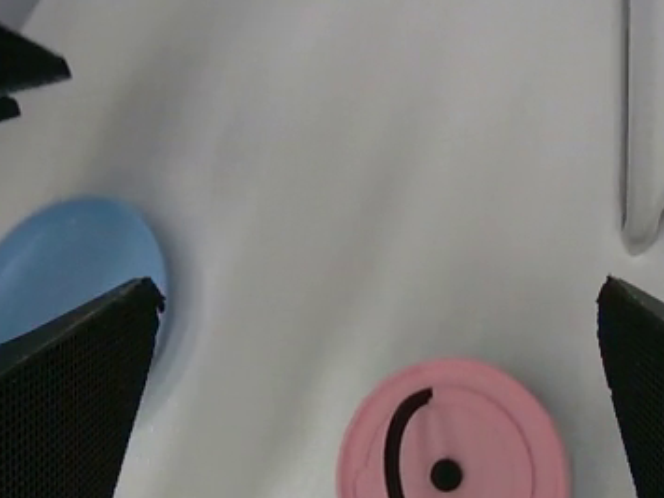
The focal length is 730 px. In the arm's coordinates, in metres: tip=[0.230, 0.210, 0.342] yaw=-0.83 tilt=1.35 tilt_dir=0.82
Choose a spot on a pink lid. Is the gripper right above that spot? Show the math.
Pink lid: pixel (454, 489)
Going straight down, the gripper lands at: (539, 453)
Gap right in the picture ≈ -0.047 m
Gap up in the picture ≈ -0.015 m
Picture right, in the arm's axes = (cos(yaw), sin(yaw)) = (cos(-0.83), sin(-0.83)) = (0.675, -0.738)
Picture up, in the arm's axes = (-sin(yaw), cos(yaw)) = (0.738, 0.675)
Move = gap right · picture right + gap up · picture up = -0.047 · (0.675, -0.738) + (-0.015) · (0.738, 0.675) = (-0.043, 0.025) m
New position = tip + move = (0.230, 0.210) + (-0.043, 0.025) = (0.187, 0.235) m
Distance to move = √((-0.043)² + 0.025²) = 0.050 m
Lined up (within 0.02 m)? 0.050 ≥ 0.02, so no
